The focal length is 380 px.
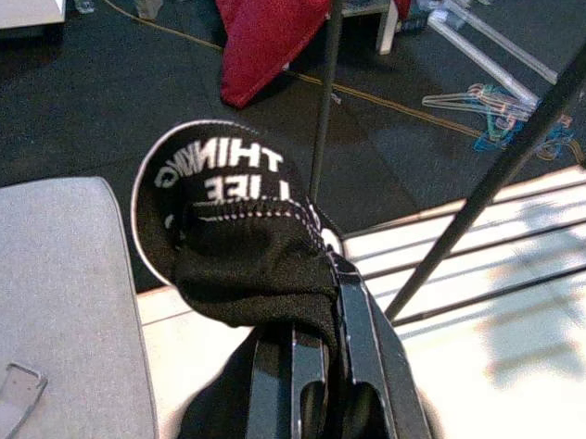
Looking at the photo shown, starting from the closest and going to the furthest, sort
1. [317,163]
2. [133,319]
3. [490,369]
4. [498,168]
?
[498,168], [133,319], [317,163], [490,369]

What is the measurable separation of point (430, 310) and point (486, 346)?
13.8 centimetres

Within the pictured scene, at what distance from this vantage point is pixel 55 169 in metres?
1.099

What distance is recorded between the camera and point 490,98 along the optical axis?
139.9 centimetres

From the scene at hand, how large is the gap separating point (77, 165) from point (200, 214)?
1.206 m

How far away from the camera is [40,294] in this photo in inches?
19.71

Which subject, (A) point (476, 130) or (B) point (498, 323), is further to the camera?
(A) point (476, 130)

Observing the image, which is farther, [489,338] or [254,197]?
[489,338]

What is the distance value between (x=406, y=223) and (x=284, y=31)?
70.6 cm

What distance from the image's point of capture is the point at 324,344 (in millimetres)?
73

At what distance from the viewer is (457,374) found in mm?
793

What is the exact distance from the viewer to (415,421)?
63 mm

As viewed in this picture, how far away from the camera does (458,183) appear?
1.136 m

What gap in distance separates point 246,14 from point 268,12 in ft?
0.279

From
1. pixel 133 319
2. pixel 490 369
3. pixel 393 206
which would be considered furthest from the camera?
pixel 393 206

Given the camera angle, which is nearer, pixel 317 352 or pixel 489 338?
pixel 317 352

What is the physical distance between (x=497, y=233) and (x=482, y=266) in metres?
0.128

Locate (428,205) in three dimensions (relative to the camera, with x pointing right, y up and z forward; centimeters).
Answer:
(38.9, 4.1, 107.6)

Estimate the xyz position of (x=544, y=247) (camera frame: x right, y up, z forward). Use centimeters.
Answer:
(68.9, -7.8, 102.0)

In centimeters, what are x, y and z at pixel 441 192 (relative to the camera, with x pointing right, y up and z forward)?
(44.0, 8.1, 111.1)

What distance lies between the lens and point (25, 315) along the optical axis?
0.482m

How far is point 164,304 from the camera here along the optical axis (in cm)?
86.3

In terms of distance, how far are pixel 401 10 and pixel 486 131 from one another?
501mm
